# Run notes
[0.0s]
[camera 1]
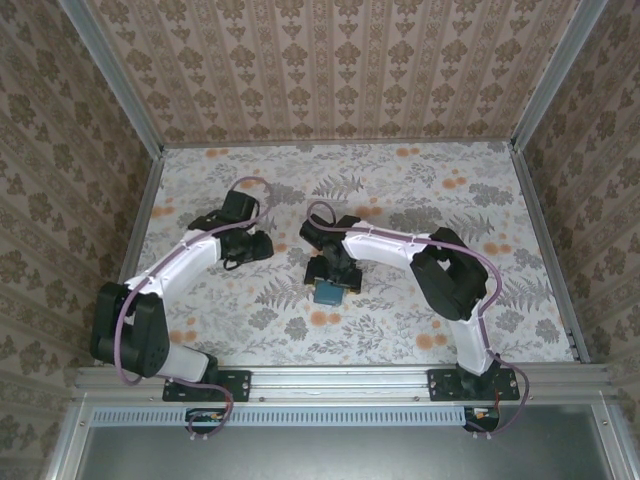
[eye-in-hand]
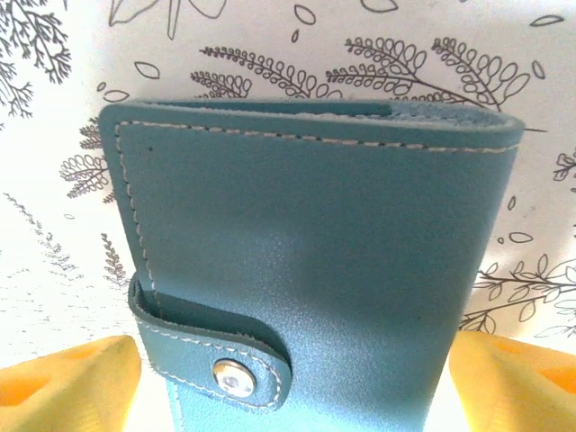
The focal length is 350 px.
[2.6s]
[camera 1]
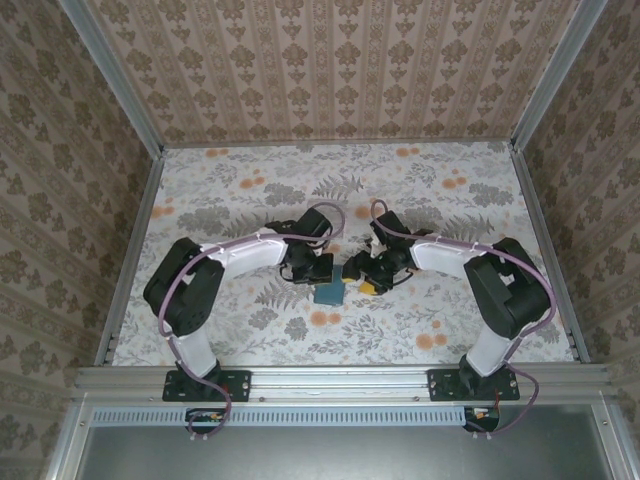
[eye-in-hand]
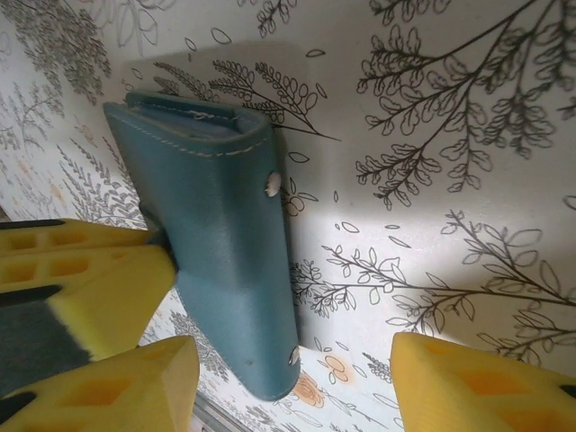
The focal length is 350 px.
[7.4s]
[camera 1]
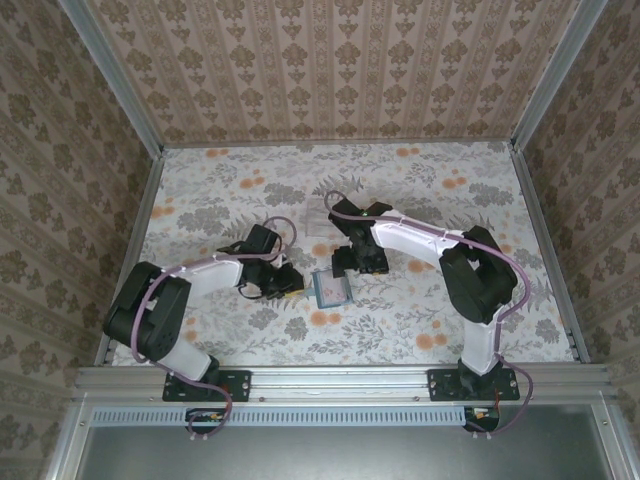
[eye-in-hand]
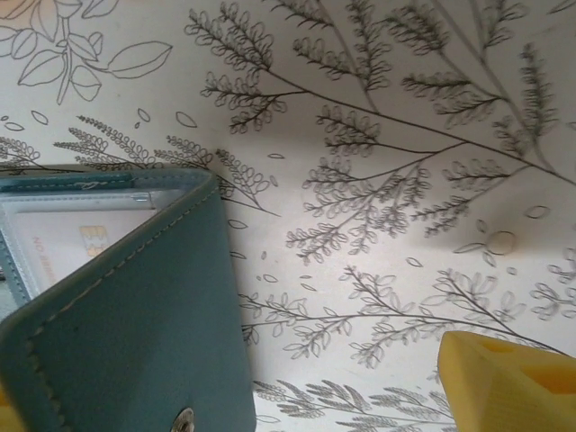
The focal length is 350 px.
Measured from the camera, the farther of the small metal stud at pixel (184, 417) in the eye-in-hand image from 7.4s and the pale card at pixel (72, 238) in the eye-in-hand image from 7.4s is the pale card.
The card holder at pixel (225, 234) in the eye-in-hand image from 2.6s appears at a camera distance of 9.1cm.
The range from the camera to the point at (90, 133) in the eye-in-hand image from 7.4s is 11.1cm.
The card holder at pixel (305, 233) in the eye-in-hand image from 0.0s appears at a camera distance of 6.1cm.
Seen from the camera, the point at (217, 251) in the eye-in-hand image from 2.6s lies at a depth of 9.7cm.
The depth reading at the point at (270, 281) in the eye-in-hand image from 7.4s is 12.7cm.
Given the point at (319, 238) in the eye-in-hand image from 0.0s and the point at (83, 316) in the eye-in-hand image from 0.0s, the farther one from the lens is the point at (83, 316) in the eye-in-hand image from 0.0s.
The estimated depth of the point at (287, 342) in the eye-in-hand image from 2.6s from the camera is 12.3cm.
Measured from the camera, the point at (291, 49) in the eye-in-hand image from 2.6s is 8.0cm away.
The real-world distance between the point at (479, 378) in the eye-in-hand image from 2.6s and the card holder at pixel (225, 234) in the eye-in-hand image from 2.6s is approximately 6.5cm.
